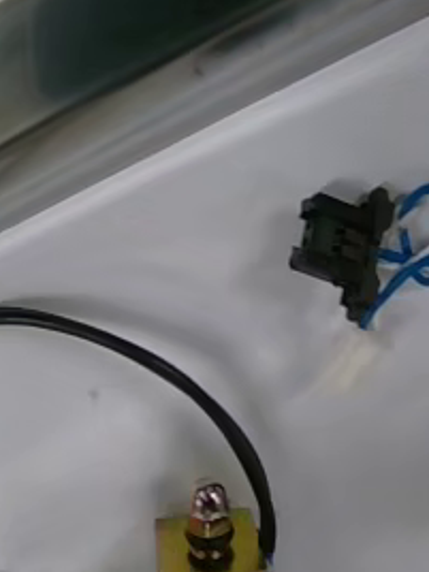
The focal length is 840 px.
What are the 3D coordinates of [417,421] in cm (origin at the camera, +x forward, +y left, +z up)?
(11.1, -2.7, -1.8)

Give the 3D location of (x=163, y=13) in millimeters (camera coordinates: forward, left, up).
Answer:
(67, 4, 21)

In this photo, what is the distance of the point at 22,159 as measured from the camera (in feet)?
0.233

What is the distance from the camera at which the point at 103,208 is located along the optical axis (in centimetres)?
9.9

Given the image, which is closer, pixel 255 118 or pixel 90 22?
pixel 90 22

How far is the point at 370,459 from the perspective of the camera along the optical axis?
113mm

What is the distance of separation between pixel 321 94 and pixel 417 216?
19mm

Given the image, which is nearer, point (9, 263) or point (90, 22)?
point (90, 22)

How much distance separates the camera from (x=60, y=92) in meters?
0.068

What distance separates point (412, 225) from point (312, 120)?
0.018 m

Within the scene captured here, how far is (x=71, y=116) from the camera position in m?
0.069

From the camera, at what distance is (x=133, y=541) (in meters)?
0.115

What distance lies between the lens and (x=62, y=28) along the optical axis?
0.219ft

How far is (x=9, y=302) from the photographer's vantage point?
10.2 cm

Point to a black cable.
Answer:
[71,327]

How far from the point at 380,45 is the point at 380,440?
0.051m
